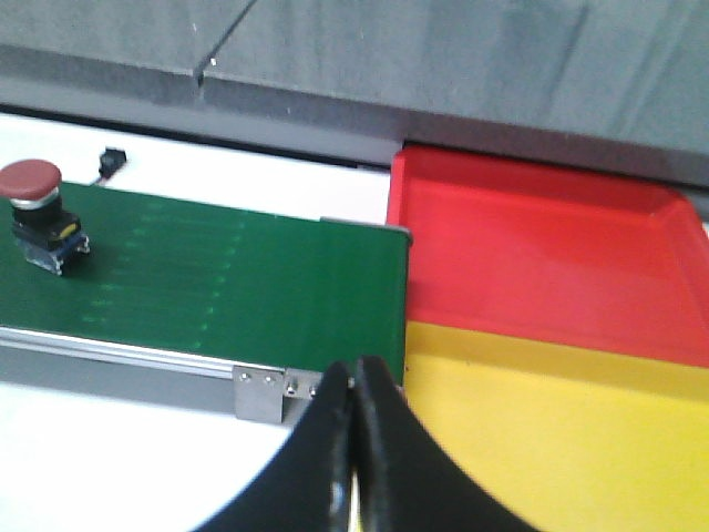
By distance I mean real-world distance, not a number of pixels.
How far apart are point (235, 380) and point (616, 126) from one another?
0.464 meters

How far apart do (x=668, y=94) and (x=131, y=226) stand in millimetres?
610

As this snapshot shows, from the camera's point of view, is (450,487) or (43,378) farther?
(43,378)

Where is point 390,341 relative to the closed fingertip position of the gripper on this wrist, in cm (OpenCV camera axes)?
(2.4, 2.9, 25.5)

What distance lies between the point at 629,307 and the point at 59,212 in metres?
0.483

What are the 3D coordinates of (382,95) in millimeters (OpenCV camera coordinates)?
(33, -162, 564)

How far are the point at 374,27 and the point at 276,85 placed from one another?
0.216 metres

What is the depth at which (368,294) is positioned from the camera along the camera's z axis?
400 mm

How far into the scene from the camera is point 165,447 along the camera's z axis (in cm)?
37.6

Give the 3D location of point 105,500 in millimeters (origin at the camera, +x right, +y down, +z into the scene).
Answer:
(-155, 156, 348)

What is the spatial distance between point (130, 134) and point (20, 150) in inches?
4.32

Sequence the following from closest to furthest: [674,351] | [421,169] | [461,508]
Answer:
[461,508] < [674,351] < [421,169]

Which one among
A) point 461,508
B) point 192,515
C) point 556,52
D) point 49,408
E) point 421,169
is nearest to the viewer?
point 461,508

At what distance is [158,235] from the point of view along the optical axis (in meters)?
0.419

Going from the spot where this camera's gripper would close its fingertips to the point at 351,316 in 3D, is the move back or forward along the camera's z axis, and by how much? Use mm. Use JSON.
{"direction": "forward", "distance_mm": 267}

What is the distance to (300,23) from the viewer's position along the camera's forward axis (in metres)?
0.677

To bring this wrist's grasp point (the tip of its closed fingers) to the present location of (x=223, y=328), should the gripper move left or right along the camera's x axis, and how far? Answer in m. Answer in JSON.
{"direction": "left", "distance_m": 0.089}

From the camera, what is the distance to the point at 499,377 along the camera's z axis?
442 millimetres

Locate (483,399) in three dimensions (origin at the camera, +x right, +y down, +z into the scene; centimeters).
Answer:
(10.3, 11.4, 42.6)

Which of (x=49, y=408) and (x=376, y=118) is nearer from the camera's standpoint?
(x=49, y=408)

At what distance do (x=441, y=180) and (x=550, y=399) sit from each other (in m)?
0.274

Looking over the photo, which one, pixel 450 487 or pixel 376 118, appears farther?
pixel 376 118

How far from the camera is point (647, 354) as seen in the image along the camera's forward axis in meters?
0.434

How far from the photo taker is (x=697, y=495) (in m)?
0.387

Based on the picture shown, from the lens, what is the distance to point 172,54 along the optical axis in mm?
575

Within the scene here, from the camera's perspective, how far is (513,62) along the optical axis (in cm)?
66.6

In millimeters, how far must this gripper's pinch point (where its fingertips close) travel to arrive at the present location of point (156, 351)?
268
